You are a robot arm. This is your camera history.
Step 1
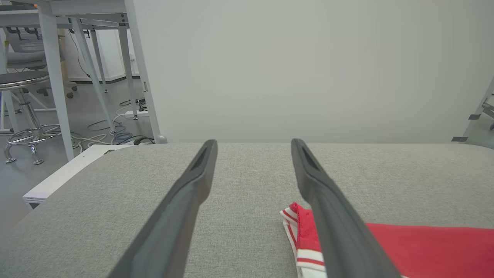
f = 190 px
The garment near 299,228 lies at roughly twenty-three centimetres from the camera.
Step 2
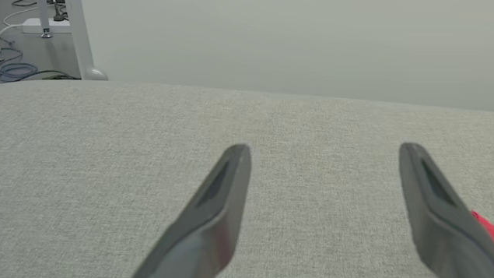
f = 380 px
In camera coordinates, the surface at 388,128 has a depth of thirty-eight centimetres.
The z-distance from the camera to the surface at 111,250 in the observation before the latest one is twenty-three centimetres.
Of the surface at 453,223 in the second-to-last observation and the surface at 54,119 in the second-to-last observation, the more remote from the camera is the surface at 54,119 in the second-to-last observation.
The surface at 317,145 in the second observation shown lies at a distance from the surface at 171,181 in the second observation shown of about thirteen centimetres.
